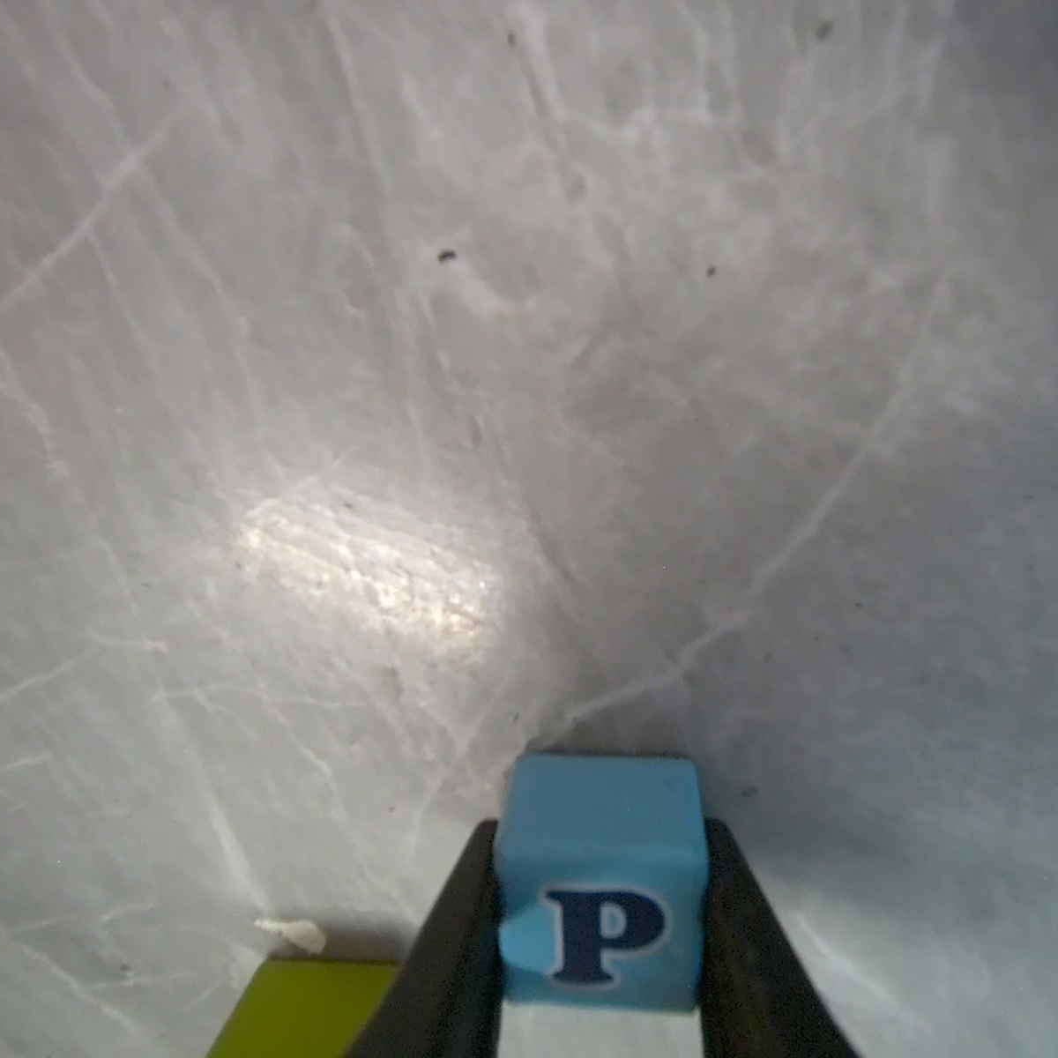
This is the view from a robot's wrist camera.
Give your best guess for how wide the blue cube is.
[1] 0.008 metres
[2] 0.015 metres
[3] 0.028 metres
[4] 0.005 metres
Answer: 3
